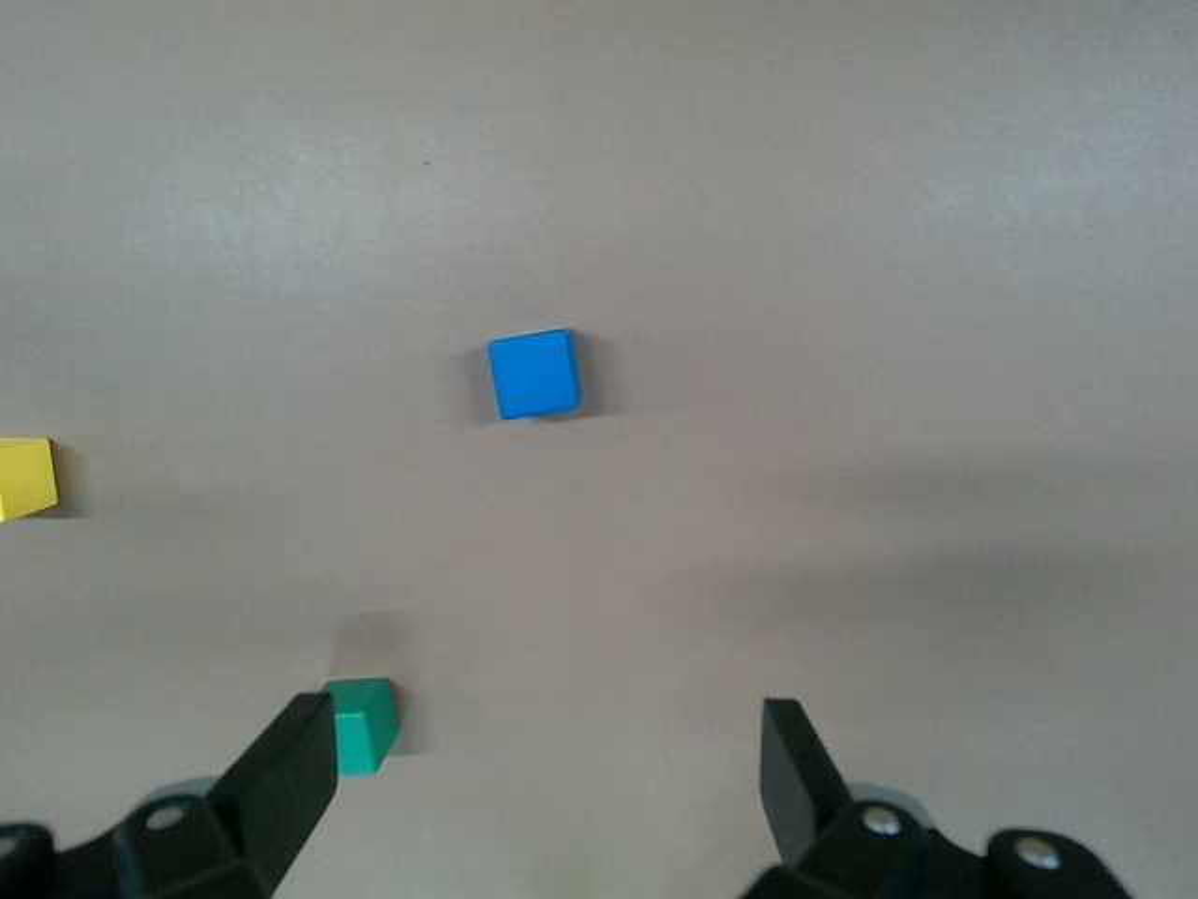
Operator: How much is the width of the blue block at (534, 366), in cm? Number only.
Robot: 5.1
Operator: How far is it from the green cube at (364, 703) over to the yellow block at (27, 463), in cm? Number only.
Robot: 29.0
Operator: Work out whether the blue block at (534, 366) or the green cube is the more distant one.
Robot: green cube
